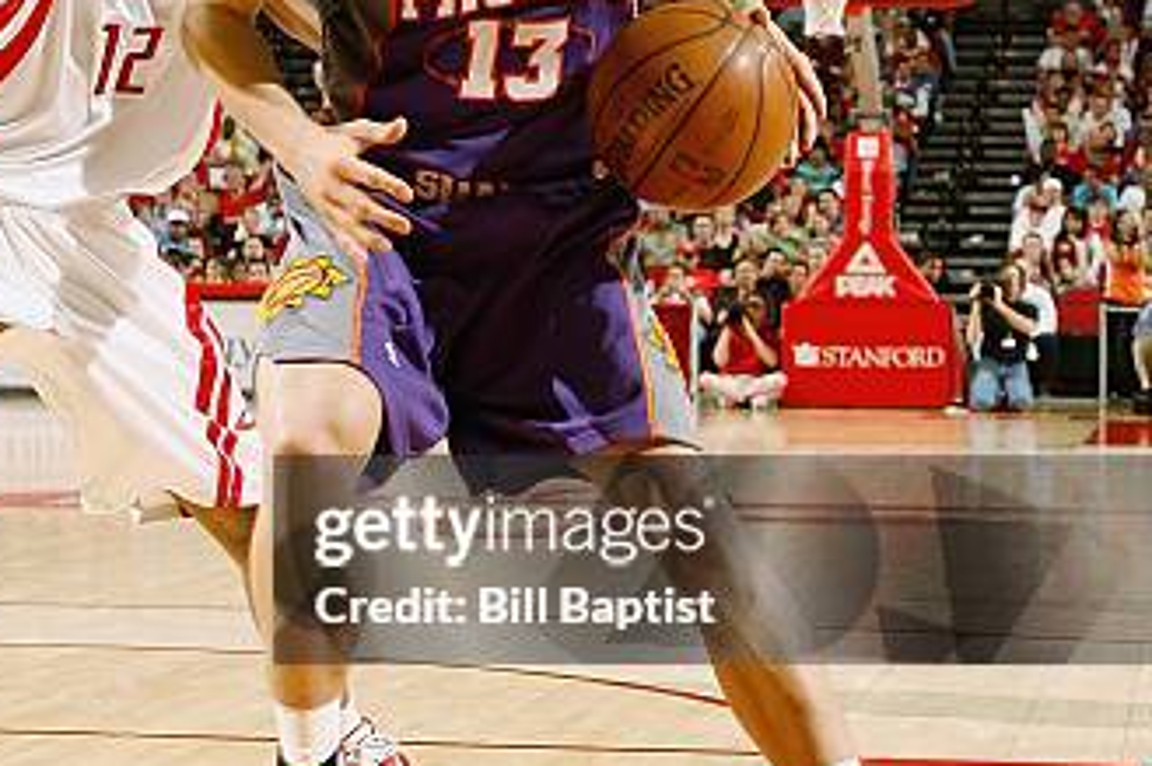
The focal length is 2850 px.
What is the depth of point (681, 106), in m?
3.908
